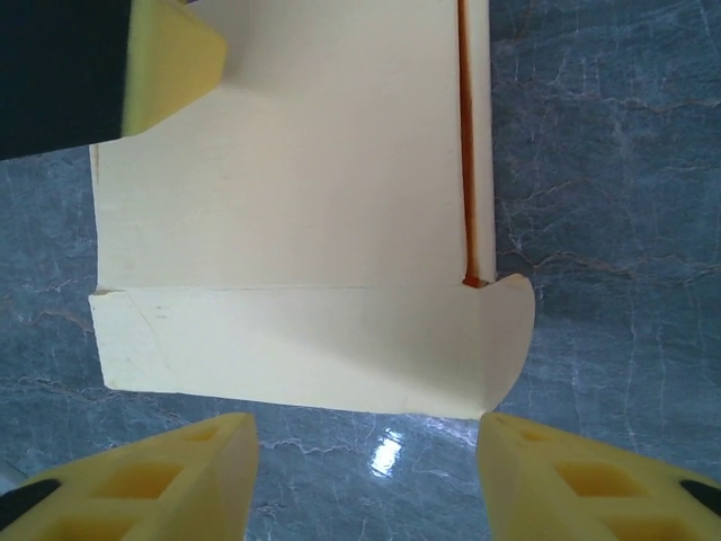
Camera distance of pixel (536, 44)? 15.4 cm
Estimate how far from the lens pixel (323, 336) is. 13.5 cm
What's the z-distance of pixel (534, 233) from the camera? 15.8 cm
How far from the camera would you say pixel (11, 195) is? 26.4 cm
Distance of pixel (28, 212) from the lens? 25.9 cm
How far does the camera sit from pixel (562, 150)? 15.3 cm
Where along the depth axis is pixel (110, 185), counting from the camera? 16.4 cm
